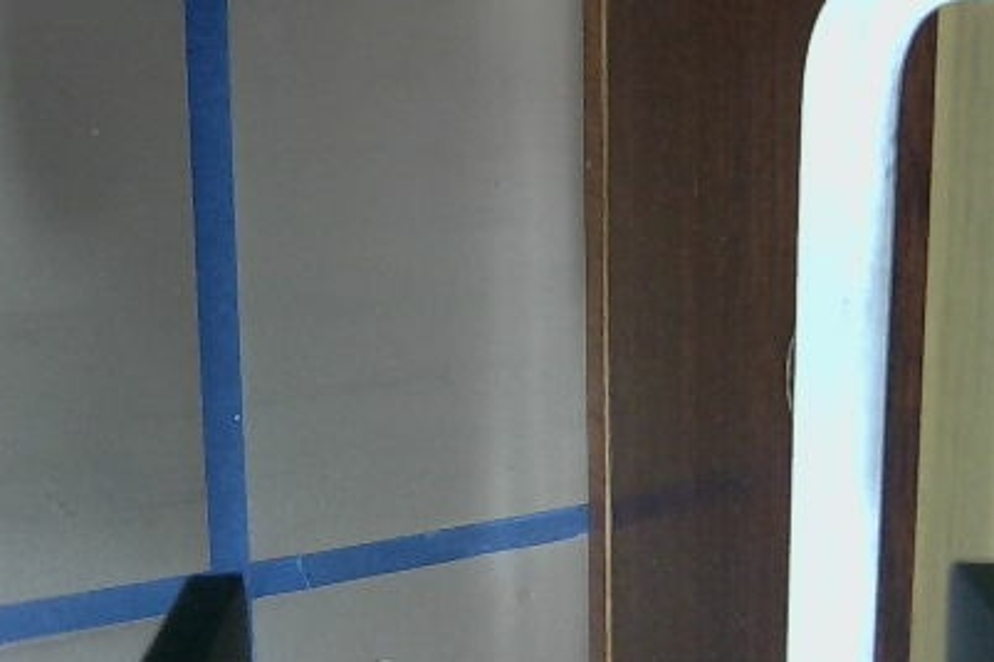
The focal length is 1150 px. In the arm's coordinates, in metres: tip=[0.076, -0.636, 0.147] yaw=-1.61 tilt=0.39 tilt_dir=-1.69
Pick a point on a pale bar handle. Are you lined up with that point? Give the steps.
Pale bar handle: pixel (849, 327)
Where the gripper would land: (335, 330)
Gap right in the picture ≈ 0.037 m
Gap up in the picture ≈ 0.035 m
Picture right, in the arm's axes = (cos(yaw), sin(yaw)) = (cos(-1.61), sin(-1.61)) = (-0.039, -0.999)
Picture up, in the arm's axes = (-sin(yaw), cos(yaw)) = (0.999, -0.039)
Move = gap right × picture right + gap up × picture up = 0.037 × (-0.039, -0.999) + 0.035 × (0.999, -0.039) = (0.034, -0.038) m
Goal = tip + move = (0.076, -0.636) + (0.034, -0.038) = (0.110, -0.674) m
Distance to move = √(0.034² + (-0.038)²) = 0.051 m
Lined up (within 0.02 m)? 0.051 ≥ 0.02, so no
